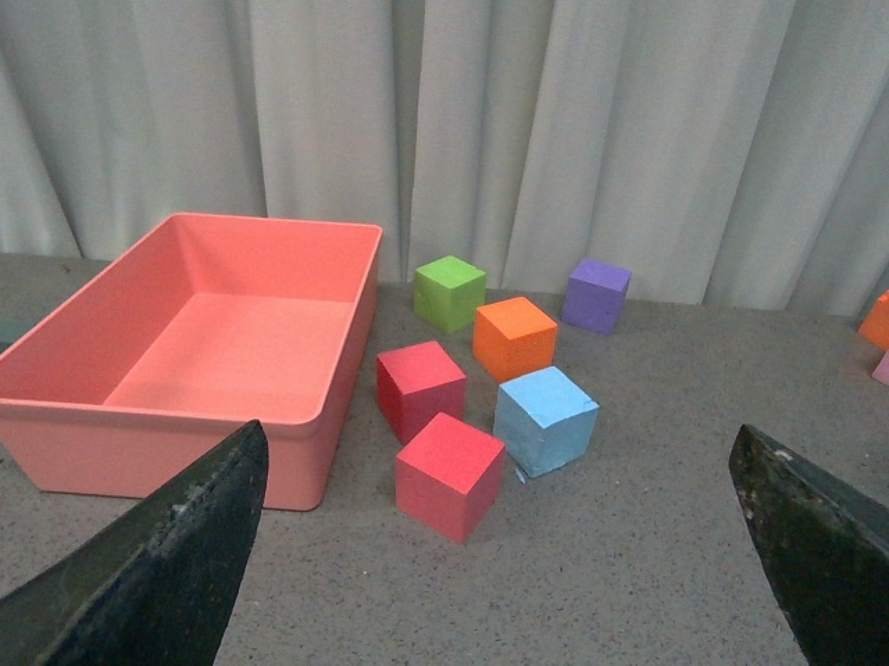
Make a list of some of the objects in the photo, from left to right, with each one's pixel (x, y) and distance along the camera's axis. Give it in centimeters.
- pink plastic bin: [209, 325]; 62.1 cm
- pink cube: [420, 382]; 46.5 cm
- green cube: [449, 292]; 60.9 cm
- pink cube: [449, 476]; 38.3 cm
- orange cube: [513, 337]; 53.1 cm
- light blue cube: [543, 419]; 43.6 cm
- purple cube: [595, 297]; 63.7 cm
- orange cube: [874, 329]; 67.6 cm
- pink cube: [881, 373]; 60.9 cm

